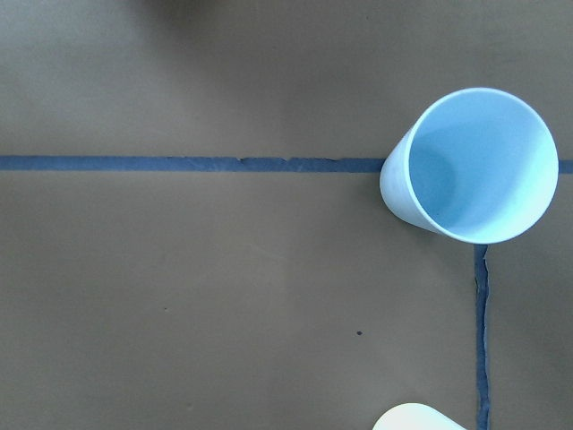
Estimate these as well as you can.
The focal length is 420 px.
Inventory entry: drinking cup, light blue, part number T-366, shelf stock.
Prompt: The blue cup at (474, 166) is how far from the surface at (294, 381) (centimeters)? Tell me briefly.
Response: ~17.6 cm

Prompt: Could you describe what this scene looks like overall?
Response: A pale blue cup-shaped object sits open end up on a plain grey-brown surface marked with dark blue lines. Part of another pale, rounded object shows at the bottom edge, and there is a dark blurry patch at the top.

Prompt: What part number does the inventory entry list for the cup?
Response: The part number listed is T-366.

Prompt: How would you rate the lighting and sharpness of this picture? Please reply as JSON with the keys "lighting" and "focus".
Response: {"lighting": "dim and soft", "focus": "slightly soft but clear enough"}

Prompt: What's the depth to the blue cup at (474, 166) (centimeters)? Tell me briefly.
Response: Somewhere near 25.5 cm.

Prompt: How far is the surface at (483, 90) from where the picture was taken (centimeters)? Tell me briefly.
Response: That's 19.9 cm.

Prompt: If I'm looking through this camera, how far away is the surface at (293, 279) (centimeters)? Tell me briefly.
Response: Approximately 27.1 cm.

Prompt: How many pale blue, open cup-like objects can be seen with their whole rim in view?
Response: Just one.

